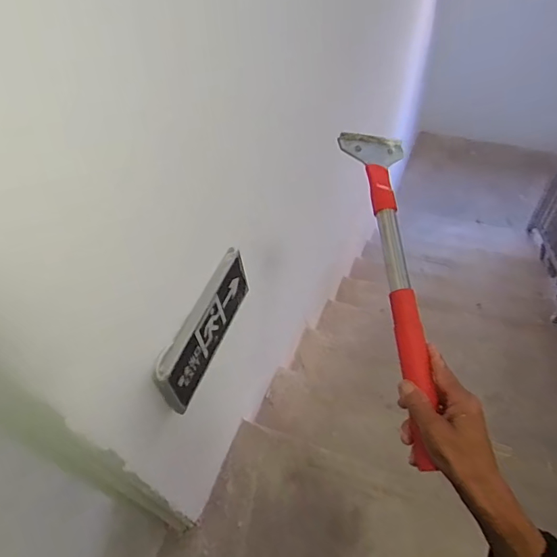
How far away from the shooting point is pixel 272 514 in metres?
1.160

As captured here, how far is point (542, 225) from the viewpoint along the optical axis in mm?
2532

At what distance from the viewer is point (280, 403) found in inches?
57.41

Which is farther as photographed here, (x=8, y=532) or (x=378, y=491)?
(x=8, y=532)

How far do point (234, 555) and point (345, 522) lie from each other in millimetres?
282

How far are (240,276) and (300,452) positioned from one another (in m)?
0.562

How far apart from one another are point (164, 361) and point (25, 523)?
3.282 feet

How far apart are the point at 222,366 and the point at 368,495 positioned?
53.6cm

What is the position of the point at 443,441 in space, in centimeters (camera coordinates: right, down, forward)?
(13.9, 13.7, 38.0)

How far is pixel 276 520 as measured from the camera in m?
1.151

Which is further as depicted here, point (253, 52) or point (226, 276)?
point (253, 52)

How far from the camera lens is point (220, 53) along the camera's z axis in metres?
1.415

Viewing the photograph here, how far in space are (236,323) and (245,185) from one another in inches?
18.77

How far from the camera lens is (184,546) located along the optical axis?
1.119 metres

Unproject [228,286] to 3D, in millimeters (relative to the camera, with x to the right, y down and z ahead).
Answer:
(-105, 16, 948)

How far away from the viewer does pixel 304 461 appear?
1.224 metres

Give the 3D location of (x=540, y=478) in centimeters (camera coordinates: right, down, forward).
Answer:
(73.6, 56.1, 126.5)

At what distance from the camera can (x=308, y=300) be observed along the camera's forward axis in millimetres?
1791

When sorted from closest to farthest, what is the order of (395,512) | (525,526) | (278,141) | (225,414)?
(525,526), (395,512), (225,414), (278,141)

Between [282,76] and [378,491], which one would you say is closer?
[378,491]

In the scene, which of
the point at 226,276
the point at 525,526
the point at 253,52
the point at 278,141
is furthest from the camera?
the point at 278,141

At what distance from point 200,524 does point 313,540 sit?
289 mm

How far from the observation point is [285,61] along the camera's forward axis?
162.1cm
